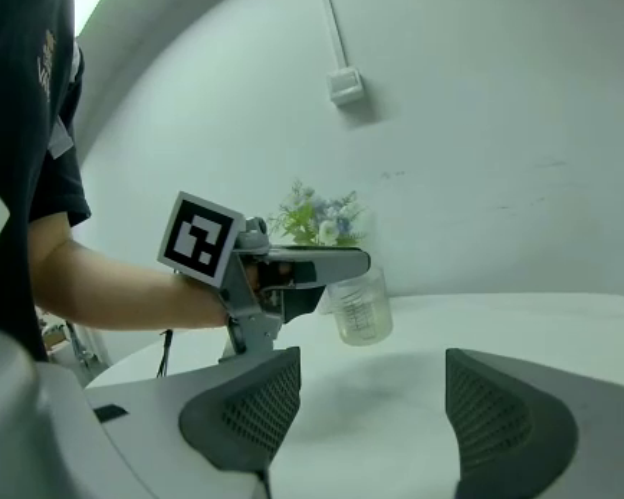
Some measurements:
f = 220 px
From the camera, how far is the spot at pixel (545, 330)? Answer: Approx. 22.0 centimetres.
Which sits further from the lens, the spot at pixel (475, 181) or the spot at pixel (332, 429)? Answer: The spot at pixel (475, 181).
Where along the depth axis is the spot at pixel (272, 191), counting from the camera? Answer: Approx. 68.1 centimetres.
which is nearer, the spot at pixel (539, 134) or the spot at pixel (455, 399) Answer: The spot at pixel (455, 399).
